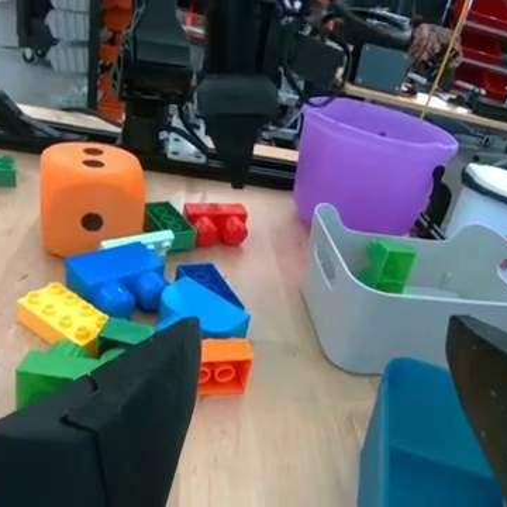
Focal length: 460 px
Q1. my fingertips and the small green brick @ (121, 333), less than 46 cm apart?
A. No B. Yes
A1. B.

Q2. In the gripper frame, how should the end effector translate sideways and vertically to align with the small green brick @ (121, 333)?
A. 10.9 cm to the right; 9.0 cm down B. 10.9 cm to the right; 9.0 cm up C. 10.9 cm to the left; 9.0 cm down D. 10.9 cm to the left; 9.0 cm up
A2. C.

